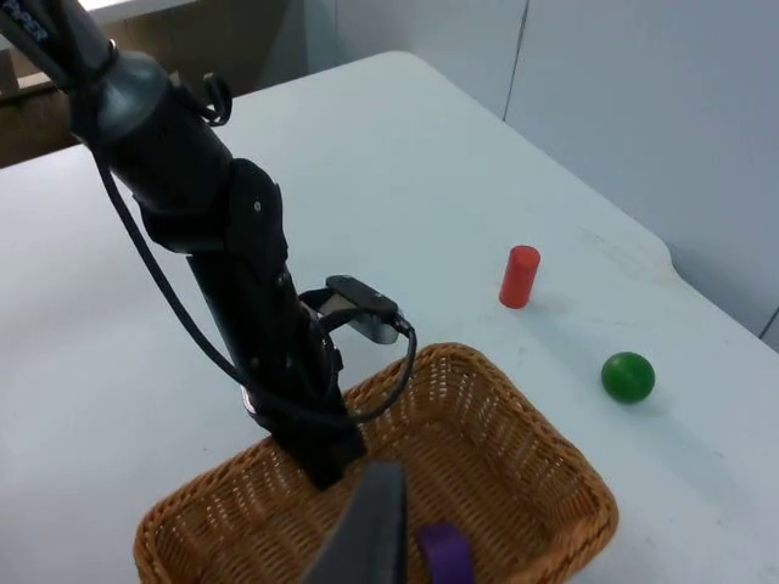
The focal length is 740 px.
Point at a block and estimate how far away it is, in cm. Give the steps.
Location: (447, 554)
Edges: (424, 558), (470, 551)
Span in the image = sqrt((470 - 424)^2 + (558 - 551)^2) = 47 px
Physical span: about 3.2 cm
Distance = focal length * physical span / span in the image = 740 * 3.2 / 47 = 50.4 cm
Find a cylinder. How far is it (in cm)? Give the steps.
Location: (520, 275)
Edges: (504, 273), (533, 280)
Span in the image = sqrt((533 - 504)^2 + (280 - 273)^2) = 30 px
Physical span: about 2.9 cm
Distance = focal length * physical span / span in the image = 740 * 2.9 / 30 = 71.5 cm
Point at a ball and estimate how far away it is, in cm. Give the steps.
Location: (629, 376)
Edges: (628, 352), (628, 403)
Span in the image = 403 - 352 = 51 px
Physical span: about 4.5 cm
Distance = focal length * physical span / span in the image = 740 * 4.5 / 51 = 65.3 cm
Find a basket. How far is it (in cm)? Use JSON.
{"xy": [487, 462], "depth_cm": 60.6}
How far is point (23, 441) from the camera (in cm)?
60.1
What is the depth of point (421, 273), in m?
0.767
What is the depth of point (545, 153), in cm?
93.1
